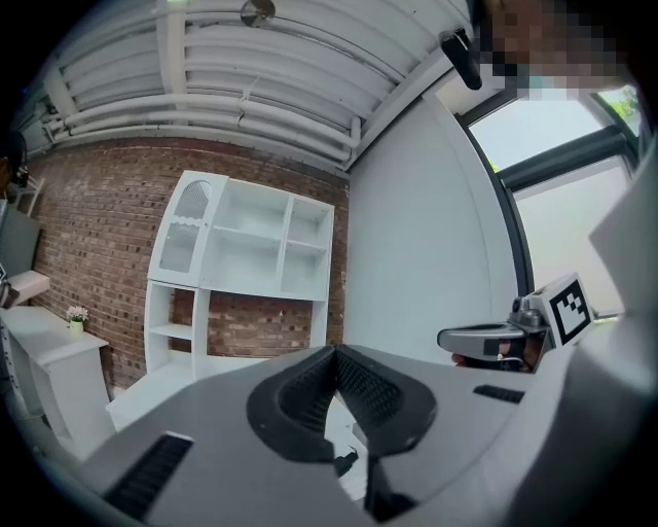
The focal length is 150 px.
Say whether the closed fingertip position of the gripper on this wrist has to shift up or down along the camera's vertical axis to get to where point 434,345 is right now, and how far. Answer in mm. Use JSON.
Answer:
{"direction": "down", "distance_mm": 322}

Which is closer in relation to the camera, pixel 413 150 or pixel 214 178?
pixel 214 178

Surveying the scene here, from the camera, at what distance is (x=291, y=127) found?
40.90 inches

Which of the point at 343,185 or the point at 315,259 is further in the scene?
the point at 343,185

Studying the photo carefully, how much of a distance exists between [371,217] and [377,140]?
0.832m

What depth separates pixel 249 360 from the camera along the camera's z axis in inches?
33.93

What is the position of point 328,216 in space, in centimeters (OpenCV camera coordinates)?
(-2.1, -35.8, 106.2)

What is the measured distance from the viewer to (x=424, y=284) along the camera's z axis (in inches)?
28.94

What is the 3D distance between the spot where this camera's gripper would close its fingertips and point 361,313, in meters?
1.086

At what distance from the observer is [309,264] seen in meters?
1.171

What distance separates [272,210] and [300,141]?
0.667m

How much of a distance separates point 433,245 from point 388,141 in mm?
1045

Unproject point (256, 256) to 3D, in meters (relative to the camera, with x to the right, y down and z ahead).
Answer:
(-0.518, -0.073, 1.009)

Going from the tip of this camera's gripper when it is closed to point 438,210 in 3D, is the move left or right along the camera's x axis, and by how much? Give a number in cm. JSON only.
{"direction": "right", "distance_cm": 55.7}

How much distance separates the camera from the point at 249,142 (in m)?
1.132

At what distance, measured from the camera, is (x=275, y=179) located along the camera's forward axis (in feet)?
4.064

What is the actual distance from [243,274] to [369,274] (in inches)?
34.86

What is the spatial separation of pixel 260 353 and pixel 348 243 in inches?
46.05

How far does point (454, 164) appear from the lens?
0.605 metres

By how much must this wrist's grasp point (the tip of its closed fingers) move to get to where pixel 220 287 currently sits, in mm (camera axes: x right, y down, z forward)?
(-573, 50, 581)

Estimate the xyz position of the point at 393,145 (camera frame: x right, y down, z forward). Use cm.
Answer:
(50.3, -99.5, 102.8)

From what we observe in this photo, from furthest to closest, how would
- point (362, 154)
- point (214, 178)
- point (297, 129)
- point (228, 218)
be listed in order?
point (362, 154) > point (297, 129) > point (228, 218) > point (214, 178)

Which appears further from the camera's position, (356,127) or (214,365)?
(356,127)

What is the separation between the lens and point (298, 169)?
1360 millimetres

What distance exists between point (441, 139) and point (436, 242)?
659 millimetres

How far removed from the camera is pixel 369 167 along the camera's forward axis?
4.208 ft

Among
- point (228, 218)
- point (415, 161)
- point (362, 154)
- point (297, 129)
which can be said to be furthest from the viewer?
point (362, 154)
